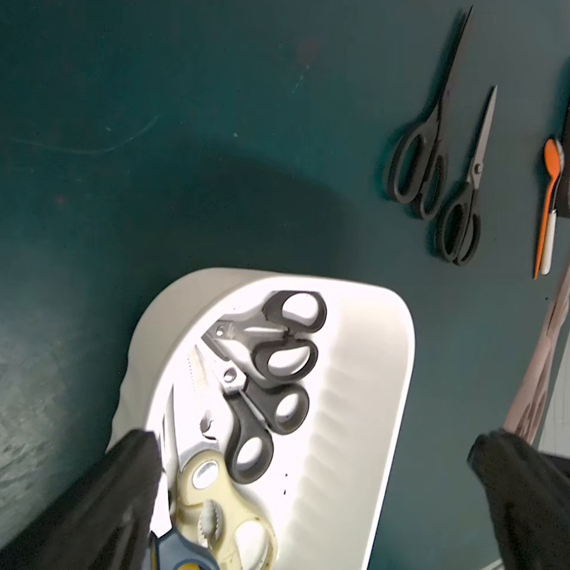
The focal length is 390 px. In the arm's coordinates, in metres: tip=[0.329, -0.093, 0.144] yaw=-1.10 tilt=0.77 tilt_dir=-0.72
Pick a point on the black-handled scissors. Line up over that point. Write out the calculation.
Black-handled scissors: pixel (417, 175)
Spot straight below the gripper: (156, 314)
Gap right in the image: about 0.209 m
Gap up in the image: about 0.049 m
Image right, in the arm's axes = (cos(yaw), sin(yaw)) = (cos(-1.10), sin(-1.10)) = (0.454, -0.891)
Image up, in the arm's axes = (-sin(yaw), cos(yaw)) = (0.891, 0.454)
Move = gap right * image right + gap up * image up = 0.209 * (0.454, -0.891) + 0.049 * (0.891, 0.454) = (0.139, -0.164) m
Target = tip + move = (0.329, -0.093) + (0.139, -0.164) = (0.468, -0.257) m
Length of the move = sqrt(0.139^2 + (-0.164)^2) = 0.215 m
Lined up before the move (within 0.02 m)? 0.215 >= 0.02, so no
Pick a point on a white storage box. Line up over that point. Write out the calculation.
White storage box: pixel (319, 491)
Spot straight below the gripper: (156, 314)
Gap right in the image: about 0.096 m
Gap up in the image: about -0.148 m
Image right, in the arm's axes = (cos(yaw), sin(yaw)) = (cos(-1.10), sin(-1.10)) = (0.454, -0.891)
Image up, in the arm's axes = (-sin(yaw), cos(yaw)) = (0.891, 0.454)
Move = gap right * image right + gap up * image up = 0.096 * (0.454, -0.891) + (-0.148) * (0.891, 0.454) = (-0.088, -0.153) m
Target = tip + move = (0.329, -0.093) + (-0.088, -0.153) = (0.241, -0.246) m
Length of the move = sqrt((-0.088)^2 + (-0.153)^2) = 0.177 m
Lined up before the move (within 0.02 m)? 0.177 >= 0.02, so no
